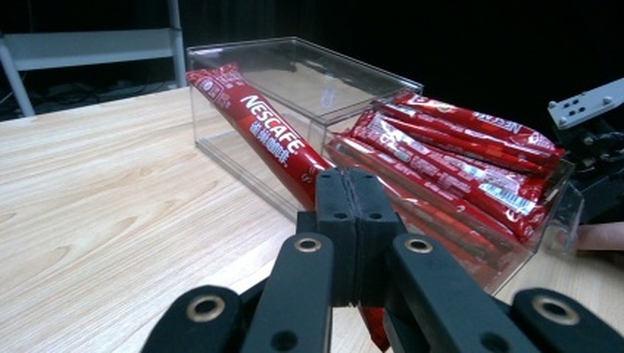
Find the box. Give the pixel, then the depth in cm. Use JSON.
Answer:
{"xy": [295, 62], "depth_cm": 39.5}

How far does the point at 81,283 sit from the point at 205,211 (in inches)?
4.13

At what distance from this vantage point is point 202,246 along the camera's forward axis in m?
0.260

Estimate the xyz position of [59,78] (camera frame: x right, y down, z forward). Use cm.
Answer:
(-140.5, -54.7, 176.1)

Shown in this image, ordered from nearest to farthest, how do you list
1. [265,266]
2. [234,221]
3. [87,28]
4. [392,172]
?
[392,172]
[265,266]
[234,221]
[87,28]

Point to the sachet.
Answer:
(268, 133)

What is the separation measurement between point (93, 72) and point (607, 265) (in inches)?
90.74

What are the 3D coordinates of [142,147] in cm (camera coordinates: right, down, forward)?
(-19.2, -3.3, 35.9)

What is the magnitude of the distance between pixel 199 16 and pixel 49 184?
1.974 metres

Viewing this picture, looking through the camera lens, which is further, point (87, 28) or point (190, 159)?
point (87, 28)

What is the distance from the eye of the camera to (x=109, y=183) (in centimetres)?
30.5

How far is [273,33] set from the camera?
1.506 meters

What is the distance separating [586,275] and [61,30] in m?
2.109

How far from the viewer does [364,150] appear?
23.2 centimetres

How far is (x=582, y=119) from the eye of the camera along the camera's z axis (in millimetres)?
275

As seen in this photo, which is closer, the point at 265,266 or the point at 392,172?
the point at 392,172

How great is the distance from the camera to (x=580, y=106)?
28.3cm

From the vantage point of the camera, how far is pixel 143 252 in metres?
0.248

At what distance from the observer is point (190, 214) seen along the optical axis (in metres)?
0.287
